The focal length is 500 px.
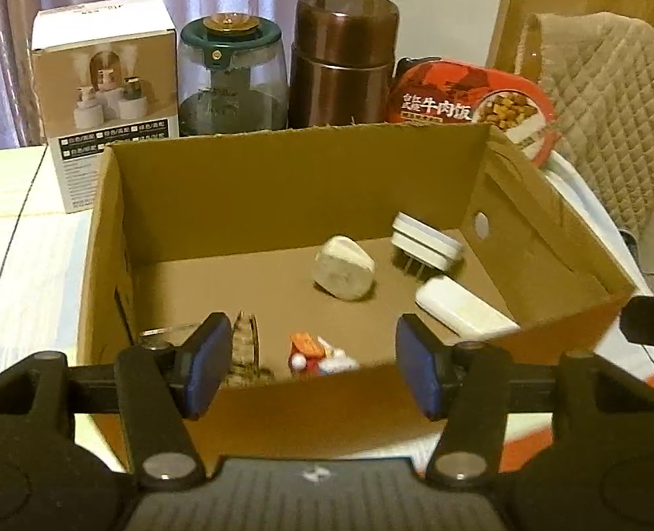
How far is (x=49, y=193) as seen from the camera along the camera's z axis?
477 millimetres

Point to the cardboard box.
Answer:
(302, 172)

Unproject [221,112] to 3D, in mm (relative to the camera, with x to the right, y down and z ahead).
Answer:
(-101, -145, 453)

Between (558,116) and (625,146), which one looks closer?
(558,116)

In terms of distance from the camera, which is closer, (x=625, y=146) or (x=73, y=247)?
(x=73, y=247)

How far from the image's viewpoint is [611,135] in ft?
2.271

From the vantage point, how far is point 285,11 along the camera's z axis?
1283mm

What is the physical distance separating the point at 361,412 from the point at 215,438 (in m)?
0.081

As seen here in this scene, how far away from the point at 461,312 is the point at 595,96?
1.502 feet

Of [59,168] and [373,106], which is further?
[373,106]

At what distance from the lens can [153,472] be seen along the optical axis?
62mm

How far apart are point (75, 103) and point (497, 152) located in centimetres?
37.5

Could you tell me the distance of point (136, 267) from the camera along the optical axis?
0.420 meters

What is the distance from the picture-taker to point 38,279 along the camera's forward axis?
0.395 m

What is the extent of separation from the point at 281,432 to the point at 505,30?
58.2cm

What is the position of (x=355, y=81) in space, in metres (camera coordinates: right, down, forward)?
(0.029, -0.183, 0.473)

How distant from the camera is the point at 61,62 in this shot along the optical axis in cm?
35.2

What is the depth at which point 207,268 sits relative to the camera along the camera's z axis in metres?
0.429
